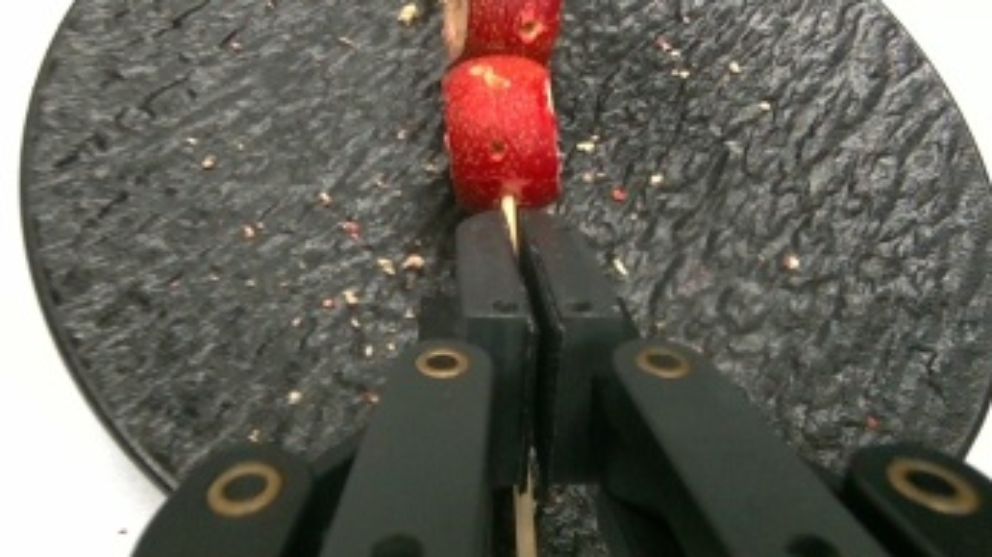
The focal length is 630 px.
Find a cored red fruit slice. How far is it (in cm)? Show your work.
Location: (500, 139)
Edges: (496, 55), (504, 194)
Apparent size = √((504 − 496)² + (194 − 55)²) = 139 px
Real size ≈ 2.5 cm
Distance from the camera = focal length × real size ÷ apparent size = 630 × 2.5 ÷ 139 = 11.3 cm
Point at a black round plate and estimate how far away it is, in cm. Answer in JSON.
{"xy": [237, 163], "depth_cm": 13.2}
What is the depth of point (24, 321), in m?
0.124
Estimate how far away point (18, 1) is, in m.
0.164
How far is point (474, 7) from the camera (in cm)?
11.1
